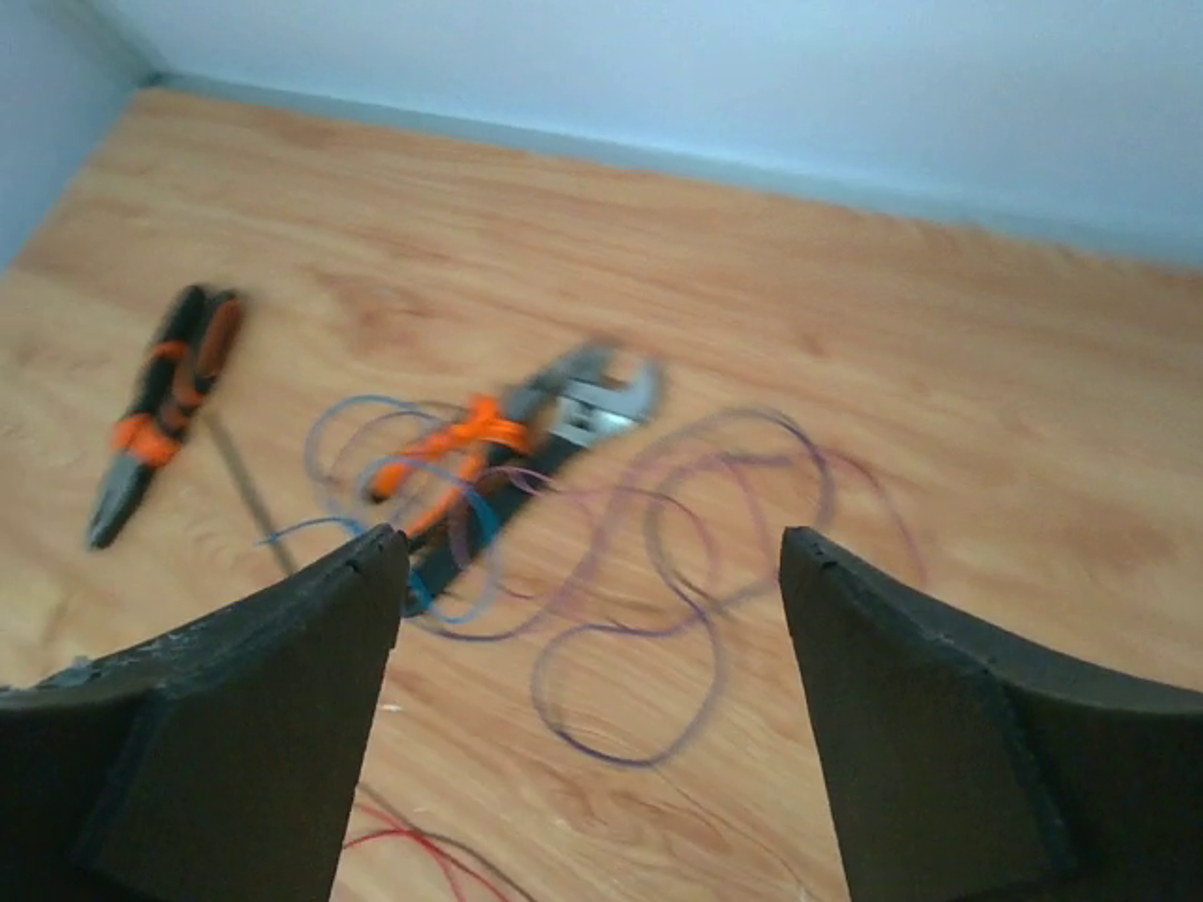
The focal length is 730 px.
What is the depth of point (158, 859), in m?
0.07
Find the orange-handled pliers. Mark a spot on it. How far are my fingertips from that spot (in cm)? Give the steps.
Where the fingertips would meet: pixel (564, 542), depth ≈ 14.9 cm
Orange-handled pliers: pixel (190, 346), depth ≈ 52.9 cm
Ahead = object depth − fingertip depth = 52.9 − 14.9 = 38.0 cm
Right of the fingertips ≈ -28.9 cm
Down from the fingertips ≈ -9.2 cm
Straight-line distance = √(ahead² + right² + down²) = √(38.0² + (-28.9)² + (-9.2)²) = 48.6 cm
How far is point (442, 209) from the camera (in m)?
0.51
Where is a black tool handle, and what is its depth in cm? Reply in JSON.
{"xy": [437, 572], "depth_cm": 39.3}
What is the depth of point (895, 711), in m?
0.09
